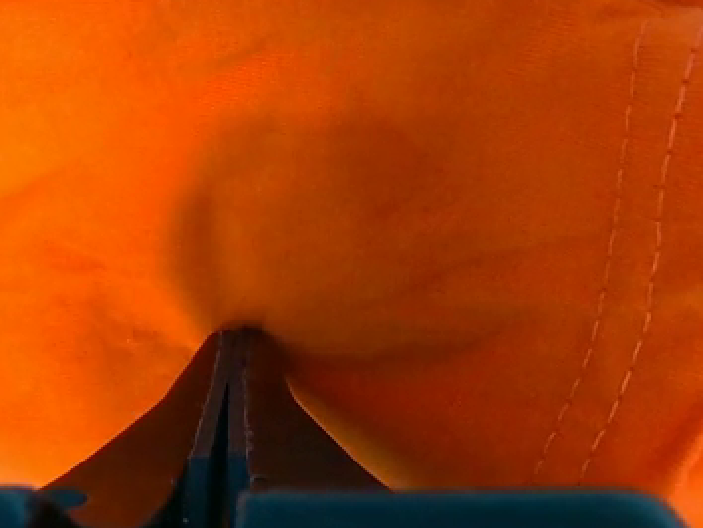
Seen from the camera, the spot at pixel (x=141, y=368) lies at a depth of 14.6 centimetres.
Seen from the camera, the spot at pixel (x=602, y=447) lies at a depth of 12.4 centimetres.
Seen from the camera, the spot at pixel (x=316, y=86) lies at a depth of 11.2 centimetres.
Seen from the camera, the spot at pixel (x=453, y=378) lies at a depth of 12.7 centimetres.
